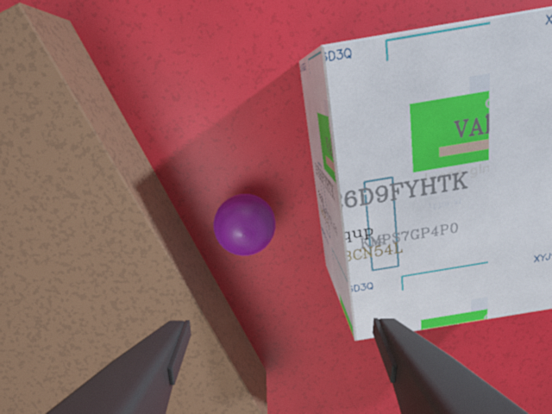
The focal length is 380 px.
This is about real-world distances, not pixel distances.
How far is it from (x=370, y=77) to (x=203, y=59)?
0.106 meters

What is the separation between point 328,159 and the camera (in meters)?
0.162

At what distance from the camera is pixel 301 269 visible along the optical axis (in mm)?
246

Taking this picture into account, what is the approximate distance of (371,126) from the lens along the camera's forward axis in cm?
14.2

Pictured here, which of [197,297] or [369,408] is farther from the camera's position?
[369,408]

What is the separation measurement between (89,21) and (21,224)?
110mm

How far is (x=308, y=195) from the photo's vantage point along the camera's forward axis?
0.760 ft

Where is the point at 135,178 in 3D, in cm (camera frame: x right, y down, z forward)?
(-7.1, -1.4, 19.3)

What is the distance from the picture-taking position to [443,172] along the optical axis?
0.489ft

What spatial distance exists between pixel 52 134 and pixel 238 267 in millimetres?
128

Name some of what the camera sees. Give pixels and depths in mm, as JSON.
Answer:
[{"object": "box", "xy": [435, 170], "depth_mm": 149}, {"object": "ball", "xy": [244, 224], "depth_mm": 199}]

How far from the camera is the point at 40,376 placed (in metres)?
0.209

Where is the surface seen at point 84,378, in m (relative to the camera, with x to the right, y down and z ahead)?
(-0.106, 0.095, 0.210)

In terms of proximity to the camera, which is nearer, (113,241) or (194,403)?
(113,241)

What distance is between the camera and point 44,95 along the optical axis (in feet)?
0.545

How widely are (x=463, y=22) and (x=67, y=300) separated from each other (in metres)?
0.217

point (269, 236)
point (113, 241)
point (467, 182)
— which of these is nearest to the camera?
point (467, 182)

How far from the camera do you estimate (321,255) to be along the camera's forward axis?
0.244m
